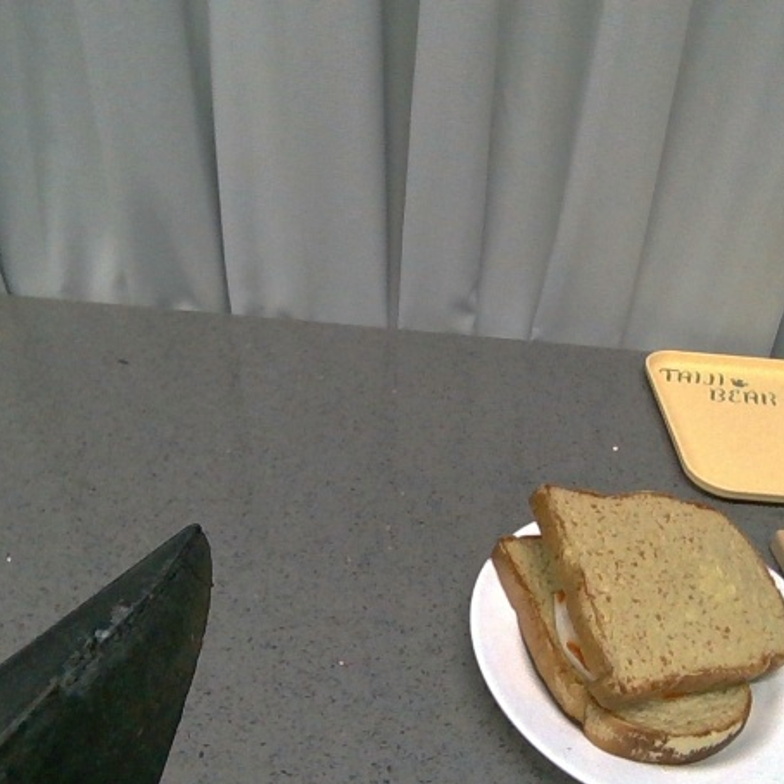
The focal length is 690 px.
Before approaching the plate at (783, 777), how far must I move horizontally and vertically to be lined up in inches? Answer in a sentence. Move 6.1 in to the right and 9.3 in down.
What is the remaining forward travel for the fingers to reach the plate at (783, 777) in inches? Answer in a sentence. I'd say 4.5 in.
